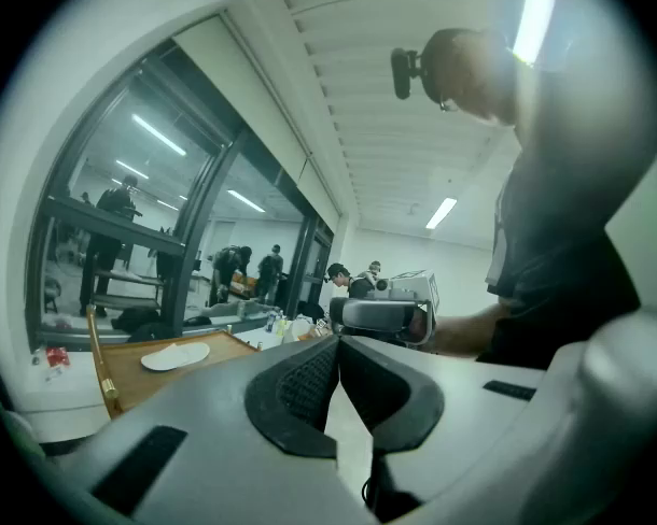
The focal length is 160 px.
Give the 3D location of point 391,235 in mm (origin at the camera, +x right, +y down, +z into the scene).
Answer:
(1664, -726, 4076)

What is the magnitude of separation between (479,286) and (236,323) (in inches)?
198.69

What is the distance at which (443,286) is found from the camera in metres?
3.46

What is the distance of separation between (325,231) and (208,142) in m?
2.39

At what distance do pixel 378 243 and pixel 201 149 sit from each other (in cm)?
395.6

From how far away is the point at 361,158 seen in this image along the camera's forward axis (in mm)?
2101

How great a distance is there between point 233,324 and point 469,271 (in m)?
4.91

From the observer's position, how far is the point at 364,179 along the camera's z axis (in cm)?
255.1

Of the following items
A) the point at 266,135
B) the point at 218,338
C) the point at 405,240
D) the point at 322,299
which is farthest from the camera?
the point at 405,240

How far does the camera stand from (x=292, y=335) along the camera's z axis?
1522 mm

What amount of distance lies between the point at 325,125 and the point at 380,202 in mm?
1952

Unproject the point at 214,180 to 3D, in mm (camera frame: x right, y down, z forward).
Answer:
(-774, -553, 907)

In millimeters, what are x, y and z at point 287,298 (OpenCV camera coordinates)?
(-635, 554, 2428)

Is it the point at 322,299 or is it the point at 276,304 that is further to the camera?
the point at 322,299

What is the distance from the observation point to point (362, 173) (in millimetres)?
2422

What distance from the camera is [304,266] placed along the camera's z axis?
2520mm

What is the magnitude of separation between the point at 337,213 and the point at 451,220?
96.43 inches

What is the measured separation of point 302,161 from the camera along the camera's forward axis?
1.76 meters

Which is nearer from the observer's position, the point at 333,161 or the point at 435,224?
the point at 333,161

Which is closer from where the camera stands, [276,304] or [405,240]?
[276,304]

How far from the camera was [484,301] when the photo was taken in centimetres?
305.8

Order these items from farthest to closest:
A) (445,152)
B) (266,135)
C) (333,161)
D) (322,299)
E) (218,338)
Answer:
(322,299) > (333,161) > (445,152) > (266,135) > (218,338)

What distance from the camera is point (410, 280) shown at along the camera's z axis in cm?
20.1
